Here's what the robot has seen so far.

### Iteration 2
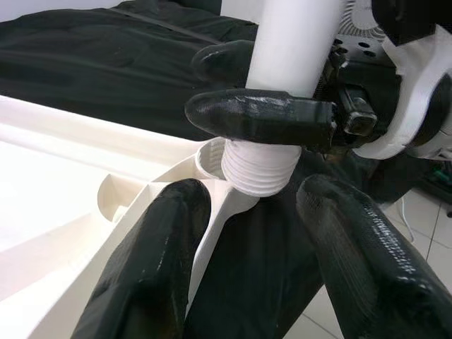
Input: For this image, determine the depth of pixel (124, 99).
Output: 34.7 cm.
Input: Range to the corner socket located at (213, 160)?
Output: 22.9 cm.

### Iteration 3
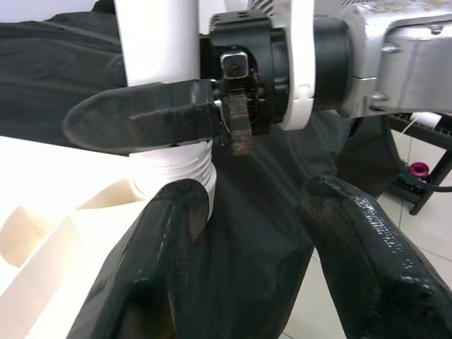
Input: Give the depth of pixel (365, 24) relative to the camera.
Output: 12.3 cm.
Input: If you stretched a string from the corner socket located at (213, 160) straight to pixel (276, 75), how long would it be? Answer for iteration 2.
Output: 10.5 cm.
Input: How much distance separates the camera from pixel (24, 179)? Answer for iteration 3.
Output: 19.3 cm.
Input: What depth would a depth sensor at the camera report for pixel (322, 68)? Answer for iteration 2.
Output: 14.4 cm.
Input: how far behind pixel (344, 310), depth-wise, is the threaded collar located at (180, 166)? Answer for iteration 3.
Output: 10.7 cm.
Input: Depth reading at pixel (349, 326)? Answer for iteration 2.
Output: 6.6 cm.
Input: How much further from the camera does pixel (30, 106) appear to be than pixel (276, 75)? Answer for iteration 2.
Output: 10.8 cm.
